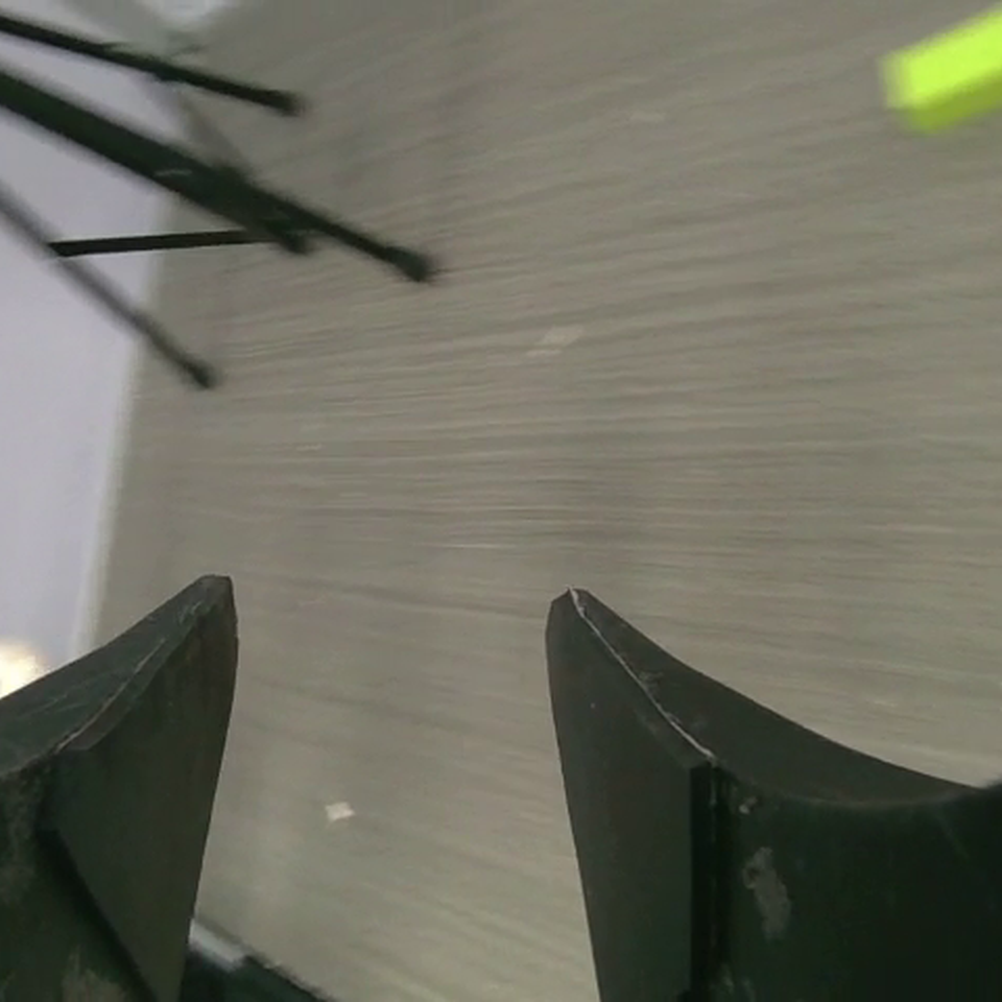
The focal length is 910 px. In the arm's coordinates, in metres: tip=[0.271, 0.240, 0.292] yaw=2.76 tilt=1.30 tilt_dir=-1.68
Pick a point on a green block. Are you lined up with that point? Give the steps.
Green block: at (990, 63)
Going straight down, the gripper lands at: (899, 709)
Offset right in the image ≈ 0.076 m
Offset up in the image ≈ 0.231 m
Image right, in the arm's axes = (cos(yaw), sin(yaw)) = (cos(2.76), sin(2.76)) = (-0.928, 0.372)
Image up, in the arm's axes = (-sin(yaw), cos(yaw)) = (-0.372, -0.928)
Move = offset right × image right + offset up × image up = 0.076 × (-0.928, 0.372) + 0.231 × (-0.372, -0.928) = (-0.156, -0.186) m
Goal = tip + move = (0.271, 0.240) + (-0.156, -0.186) = (0.115, 0.054) m
Length of the move = √((-0.156)² + (-0.186)²) = 0.243 m
Lined up (within 0.02 m)? 0.243 ≥ 0.02, so no
